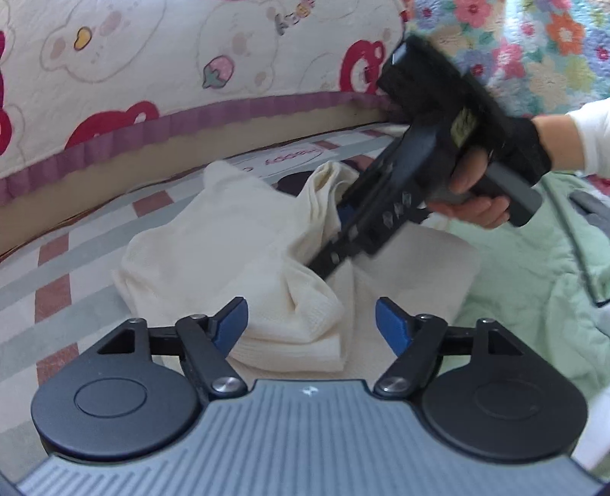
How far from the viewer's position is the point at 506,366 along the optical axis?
57 mm

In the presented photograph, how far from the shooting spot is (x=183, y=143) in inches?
20.06

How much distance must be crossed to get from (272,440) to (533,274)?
0.398m

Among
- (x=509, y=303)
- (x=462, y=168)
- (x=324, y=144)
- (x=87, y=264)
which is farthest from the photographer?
(x=324, y=144)

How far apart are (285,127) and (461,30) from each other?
80.1 cm

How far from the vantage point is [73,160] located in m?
0.363

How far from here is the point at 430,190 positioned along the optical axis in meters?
0.161

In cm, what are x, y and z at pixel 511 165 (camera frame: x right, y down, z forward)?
(17.3, -5.8, 18.9)

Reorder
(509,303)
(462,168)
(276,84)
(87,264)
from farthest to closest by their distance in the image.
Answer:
1. (276,84)
2. (87,264)
3. (509,303)
4. (462,168)

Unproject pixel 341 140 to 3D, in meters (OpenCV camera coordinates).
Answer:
(0.088, -0.243, 0.712)

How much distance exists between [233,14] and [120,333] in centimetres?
60.7

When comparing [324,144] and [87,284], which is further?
[324,144]

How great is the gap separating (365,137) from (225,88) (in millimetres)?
408

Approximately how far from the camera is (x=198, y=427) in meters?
0.046

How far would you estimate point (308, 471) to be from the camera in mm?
37

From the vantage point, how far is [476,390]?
0.052 m

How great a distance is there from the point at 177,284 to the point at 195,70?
416 millimetres

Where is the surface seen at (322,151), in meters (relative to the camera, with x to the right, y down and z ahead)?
(0.034, -0.189, 0.635)

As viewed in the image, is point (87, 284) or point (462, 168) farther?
point (87, 284)

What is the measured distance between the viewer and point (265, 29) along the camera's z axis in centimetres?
49.5

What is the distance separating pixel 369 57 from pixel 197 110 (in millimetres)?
546

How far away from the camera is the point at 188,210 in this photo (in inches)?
14.99
